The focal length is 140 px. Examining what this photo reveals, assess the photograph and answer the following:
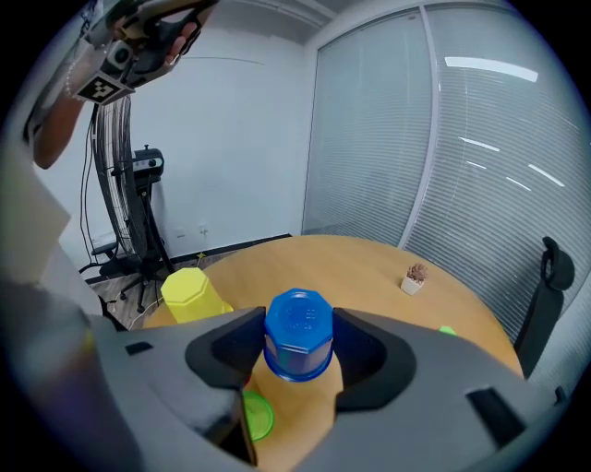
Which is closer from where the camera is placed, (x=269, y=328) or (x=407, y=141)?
(x=269, y=328)

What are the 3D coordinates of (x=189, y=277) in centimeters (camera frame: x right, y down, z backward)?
(-10.6, 3.9, -11.5)

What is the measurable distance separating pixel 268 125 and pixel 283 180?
59.3 cm

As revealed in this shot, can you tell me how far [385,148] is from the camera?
69.6 cm

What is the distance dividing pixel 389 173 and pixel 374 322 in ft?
3.134

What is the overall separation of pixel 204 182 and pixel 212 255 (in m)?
0.854

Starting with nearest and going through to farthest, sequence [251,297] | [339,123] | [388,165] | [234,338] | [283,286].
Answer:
[234,338]
[251,297]
[283,286]
[388,165]
[339,123]

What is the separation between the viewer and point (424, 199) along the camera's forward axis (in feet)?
1.950

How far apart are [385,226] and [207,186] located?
1.573m

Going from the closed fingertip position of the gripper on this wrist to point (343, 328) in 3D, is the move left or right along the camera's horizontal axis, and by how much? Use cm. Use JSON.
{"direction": "right", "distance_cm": 4.0}

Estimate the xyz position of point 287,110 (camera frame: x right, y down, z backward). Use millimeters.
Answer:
(-98, -1314, -1122)

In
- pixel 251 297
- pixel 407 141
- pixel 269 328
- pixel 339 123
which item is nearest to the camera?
pixel 269 328

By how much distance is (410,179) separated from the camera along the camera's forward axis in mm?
630

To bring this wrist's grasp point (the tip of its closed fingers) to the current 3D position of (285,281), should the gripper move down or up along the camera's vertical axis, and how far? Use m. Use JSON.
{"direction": "down", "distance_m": 0.053}

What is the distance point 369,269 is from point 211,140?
5.045 ft

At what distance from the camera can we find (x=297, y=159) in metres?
1.365

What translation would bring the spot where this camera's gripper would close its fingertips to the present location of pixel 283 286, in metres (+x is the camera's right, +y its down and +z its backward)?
(-0.027, 0.060, -0.211)

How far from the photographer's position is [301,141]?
127.6 cm

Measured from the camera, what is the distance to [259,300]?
0.906 feet

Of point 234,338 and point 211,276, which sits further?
point 211,276

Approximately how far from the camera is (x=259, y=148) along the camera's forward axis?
1.225 m

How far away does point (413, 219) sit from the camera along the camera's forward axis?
66.4 centimetres

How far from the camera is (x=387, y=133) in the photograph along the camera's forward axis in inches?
25.58

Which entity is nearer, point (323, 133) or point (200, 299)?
point (200, 299)

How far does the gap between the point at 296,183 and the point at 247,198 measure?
571 mm

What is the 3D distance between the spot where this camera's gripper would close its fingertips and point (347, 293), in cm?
25.2

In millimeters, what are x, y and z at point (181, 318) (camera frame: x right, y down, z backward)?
(-108, 75, -97)
